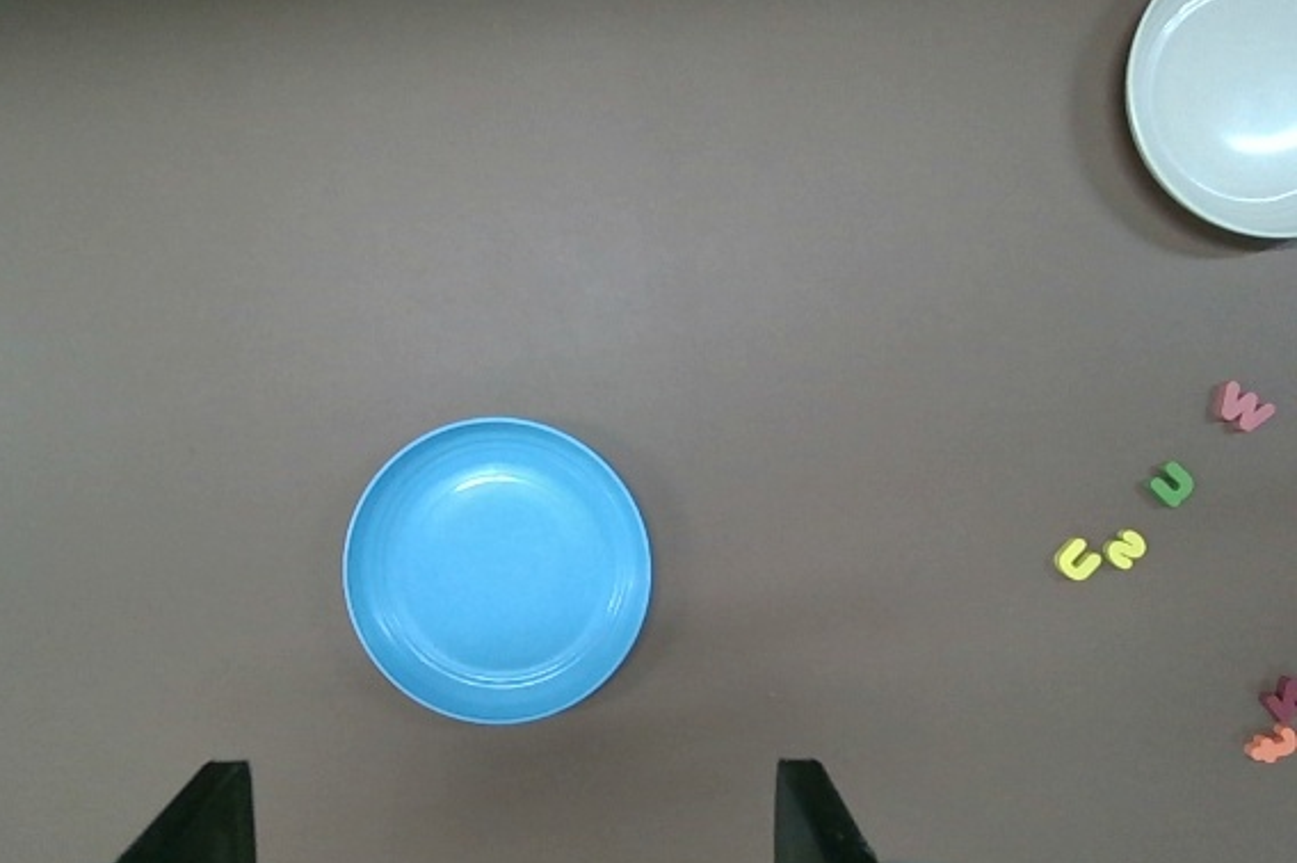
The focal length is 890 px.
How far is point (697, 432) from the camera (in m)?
0.59
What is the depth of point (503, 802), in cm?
59.4
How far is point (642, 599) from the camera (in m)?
0.57
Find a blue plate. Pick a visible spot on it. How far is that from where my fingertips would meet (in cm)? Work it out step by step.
Where the fingertips would meet: pixel (517, 778), depth ~ 16.4 cm
Blue plate: pixel (498, 560), depth ~ 58.5 cm
Forward = object depth - fingertip depth = 58.5 - 16.4 = 42.1 cm
Right of the fingertips ~ -3.9 cm
Down from the fingertips ~ 1.5 cm
Distance = sqrt(forward**2 + right**2 + down**2) = sqrt(42.1**2 + (-3.9)**2 + 1.5**2) = 42.3 cm
